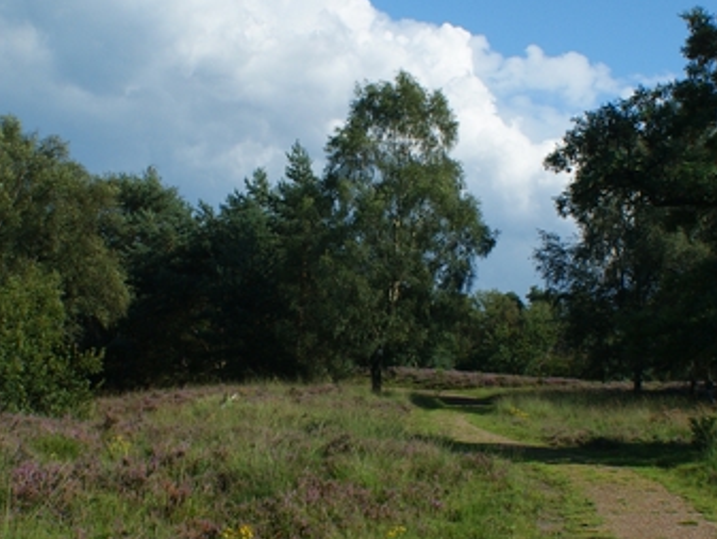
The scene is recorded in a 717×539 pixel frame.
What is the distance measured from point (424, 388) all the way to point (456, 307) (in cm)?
844

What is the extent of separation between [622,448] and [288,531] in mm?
14287

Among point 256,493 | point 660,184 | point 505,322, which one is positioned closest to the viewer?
point 256,493

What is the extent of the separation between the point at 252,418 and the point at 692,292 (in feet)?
32.3

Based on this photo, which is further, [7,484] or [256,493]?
[256,493]

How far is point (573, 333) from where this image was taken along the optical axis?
46162 mm

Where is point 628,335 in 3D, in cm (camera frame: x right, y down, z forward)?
(596, 146, 1986)

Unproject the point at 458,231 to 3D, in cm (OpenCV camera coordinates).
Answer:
(453, -176, 4071)

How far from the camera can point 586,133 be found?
20.9 meters

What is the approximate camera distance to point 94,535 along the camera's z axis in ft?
22.3

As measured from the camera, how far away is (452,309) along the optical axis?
134 ft

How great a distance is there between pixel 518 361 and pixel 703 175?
5535cm

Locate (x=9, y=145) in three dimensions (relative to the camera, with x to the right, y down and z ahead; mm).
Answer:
(-16814, -5925, 41485)

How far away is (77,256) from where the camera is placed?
40955 millimetres

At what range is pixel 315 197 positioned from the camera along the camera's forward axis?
42.3m

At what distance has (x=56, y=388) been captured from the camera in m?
18.9

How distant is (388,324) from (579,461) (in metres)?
22.2

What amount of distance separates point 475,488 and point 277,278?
1323 inches

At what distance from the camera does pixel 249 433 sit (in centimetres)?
1413

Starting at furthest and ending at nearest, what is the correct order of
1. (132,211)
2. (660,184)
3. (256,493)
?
(132,211), (660,184), (256,493)

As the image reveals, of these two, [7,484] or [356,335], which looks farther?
[356,335]

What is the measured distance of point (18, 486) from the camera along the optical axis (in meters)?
7.70

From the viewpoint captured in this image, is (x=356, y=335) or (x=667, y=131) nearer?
(x=667, y=131)
